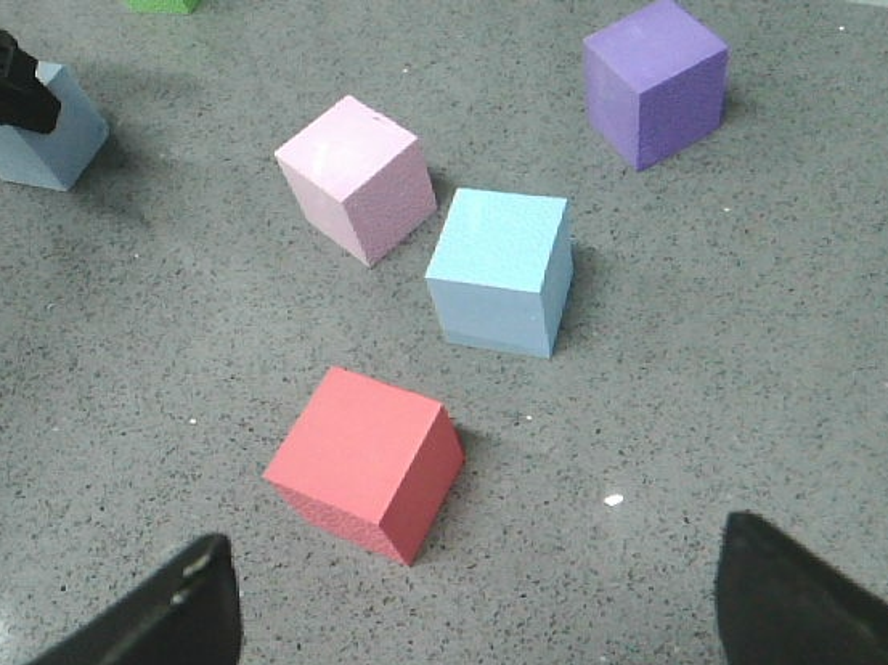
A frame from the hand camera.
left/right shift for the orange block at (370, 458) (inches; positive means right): -1.9
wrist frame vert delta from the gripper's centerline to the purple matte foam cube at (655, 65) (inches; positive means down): -2.9
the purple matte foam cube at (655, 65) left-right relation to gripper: right
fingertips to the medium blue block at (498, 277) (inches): 10.9
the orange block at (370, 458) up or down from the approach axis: down
